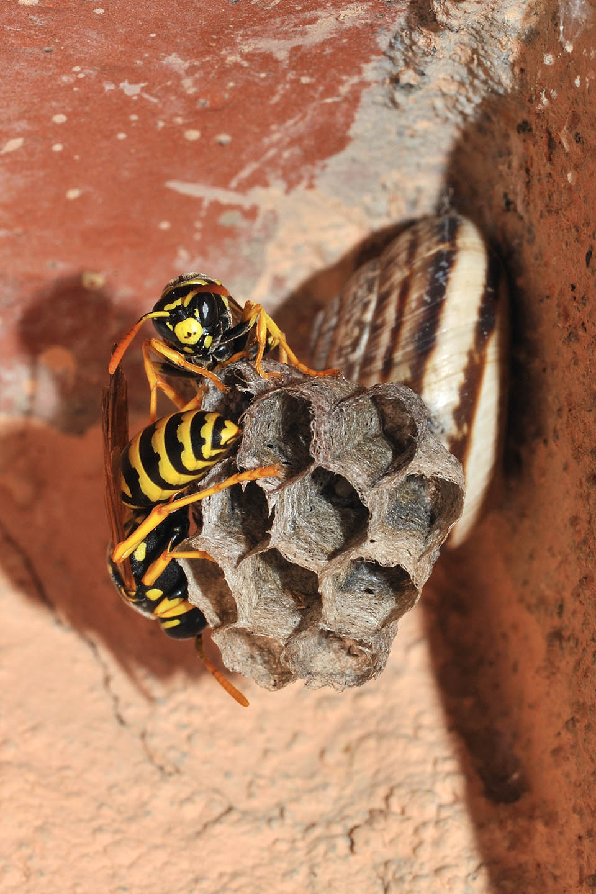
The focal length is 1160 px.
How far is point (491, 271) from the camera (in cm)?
6.3
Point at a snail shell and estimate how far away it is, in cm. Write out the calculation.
Pixel: (431, 341)
Endpoints: (398, 236), (471, 528)
Size in the image = √((471 − 398)² + (528 − 236)²) = 301 px
Physical size ≈ 1.6 cm
Distance from the camera = focal length × physical size / size in the image = 1160 × 1.6 / 301 = 6.2 cm
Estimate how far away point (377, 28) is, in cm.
5.8
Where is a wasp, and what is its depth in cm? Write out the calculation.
Pixel: (158, 517)
Endpoints: (118, 369), (239, 702)
Size in the image = √((239 − 118)² + (702 − 369)²) = 354 px
Physical size ≈ 1.7 cm
Distance from the camera = focal length × physical size / size in the image = 1160 × 1.7 / 354 = 5.6 cm
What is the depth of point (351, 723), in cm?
6.7
